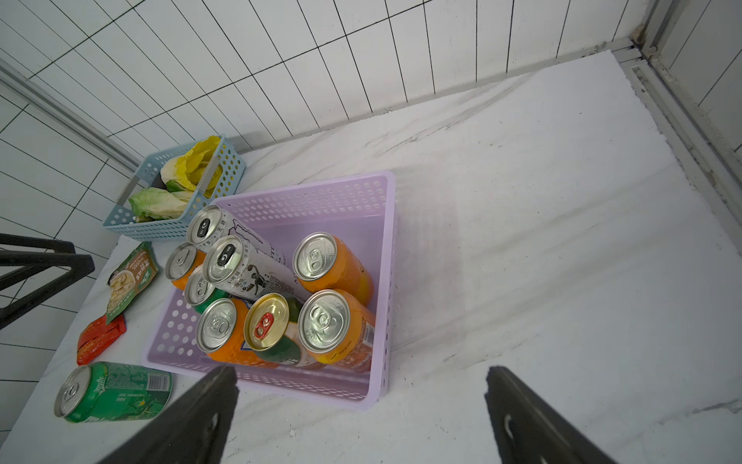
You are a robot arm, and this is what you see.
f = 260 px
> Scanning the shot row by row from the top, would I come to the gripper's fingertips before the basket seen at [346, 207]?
No.
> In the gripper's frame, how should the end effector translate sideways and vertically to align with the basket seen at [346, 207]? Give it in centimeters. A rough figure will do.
Left 3 centimeters, then down 7 centimeters.
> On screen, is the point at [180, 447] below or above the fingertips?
Below.
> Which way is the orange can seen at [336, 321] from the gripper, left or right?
Left.
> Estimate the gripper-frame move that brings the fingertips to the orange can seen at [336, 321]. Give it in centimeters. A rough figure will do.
Left 2 centimeters, then down 9 centimeters, then forward 12 centimeters.
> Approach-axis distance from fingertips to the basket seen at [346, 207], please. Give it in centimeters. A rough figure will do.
33 centimeters.
